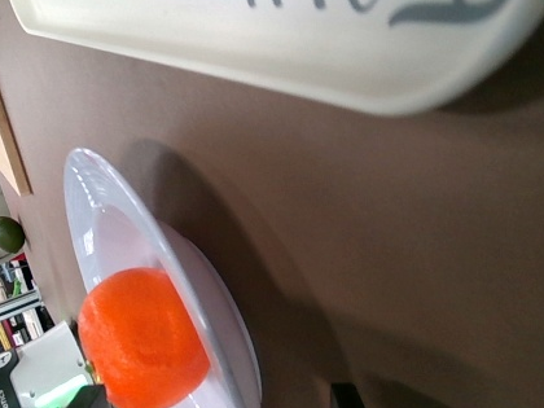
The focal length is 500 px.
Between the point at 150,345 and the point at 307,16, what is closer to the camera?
the point at 307,16

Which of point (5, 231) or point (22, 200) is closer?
point (22, 200)

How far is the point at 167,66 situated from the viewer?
207mm

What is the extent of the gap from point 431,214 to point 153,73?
15.1 cm

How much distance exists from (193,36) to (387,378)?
129 mm

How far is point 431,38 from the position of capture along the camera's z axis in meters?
0.098

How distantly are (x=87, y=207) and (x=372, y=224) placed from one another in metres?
0.191

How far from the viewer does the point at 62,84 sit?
36.6 cm

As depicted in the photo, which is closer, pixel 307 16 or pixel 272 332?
pixel 307 16

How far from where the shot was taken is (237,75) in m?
0.140

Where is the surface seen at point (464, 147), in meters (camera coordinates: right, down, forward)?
(0.039, -0.012, 0.104)

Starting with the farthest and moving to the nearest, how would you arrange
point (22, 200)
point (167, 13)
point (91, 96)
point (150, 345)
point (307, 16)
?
1. point (22, 200)
2. point (91, 96)
3. point (150, 345)
4. point (167, 13)
5. point (307, 16)

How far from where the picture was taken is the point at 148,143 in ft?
0.834

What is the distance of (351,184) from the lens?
13.6cm

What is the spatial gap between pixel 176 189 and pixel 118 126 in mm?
72

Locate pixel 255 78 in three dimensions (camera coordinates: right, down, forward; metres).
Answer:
(-0.004, -0.033, 0.133)

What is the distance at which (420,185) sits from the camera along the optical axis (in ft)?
0.383

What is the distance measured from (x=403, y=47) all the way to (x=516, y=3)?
0.027 metres

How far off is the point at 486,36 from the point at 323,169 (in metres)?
0.065

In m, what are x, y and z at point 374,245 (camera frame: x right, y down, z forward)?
(0.028, 0.011, 0.136)

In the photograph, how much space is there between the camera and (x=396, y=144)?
0.119 metres

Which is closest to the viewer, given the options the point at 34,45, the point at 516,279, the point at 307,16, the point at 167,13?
the point at 516,279

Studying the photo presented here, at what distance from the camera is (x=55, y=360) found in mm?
735
